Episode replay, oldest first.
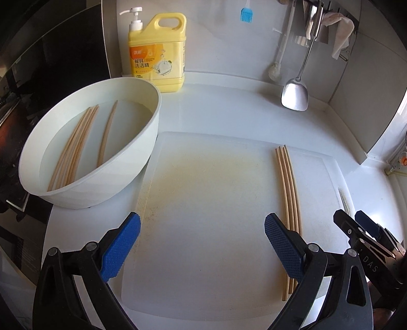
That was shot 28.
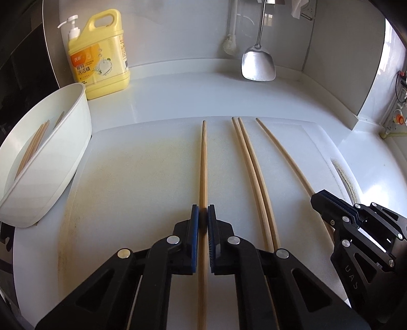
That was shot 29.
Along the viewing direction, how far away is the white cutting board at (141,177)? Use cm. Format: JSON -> {"estimate_cm": 15.2}
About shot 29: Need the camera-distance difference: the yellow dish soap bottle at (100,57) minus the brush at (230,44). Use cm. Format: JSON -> {"estimate_cm": -9.4}
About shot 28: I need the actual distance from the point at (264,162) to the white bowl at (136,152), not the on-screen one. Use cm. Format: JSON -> {"estimate_cm": 19.0}
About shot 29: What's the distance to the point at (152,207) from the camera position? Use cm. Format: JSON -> {"estimate_cm": 13.2}
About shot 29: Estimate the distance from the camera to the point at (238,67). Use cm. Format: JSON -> {"estimate_cm": 37.9}
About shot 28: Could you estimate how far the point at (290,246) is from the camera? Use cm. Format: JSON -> {"estimate_cm": 6.8}
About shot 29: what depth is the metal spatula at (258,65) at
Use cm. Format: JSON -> {"estimate_cm": 31.3}
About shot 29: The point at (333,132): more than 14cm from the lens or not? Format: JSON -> {"estimate": true}
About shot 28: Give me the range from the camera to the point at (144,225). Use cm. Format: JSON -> {"estimate_cm": 16.7}
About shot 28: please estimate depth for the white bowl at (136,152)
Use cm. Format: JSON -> {"estimate_cm": 16.9}
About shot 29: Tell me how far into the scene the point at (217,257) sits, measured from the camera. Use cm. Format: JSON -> {"estimate_cm": 6.6}
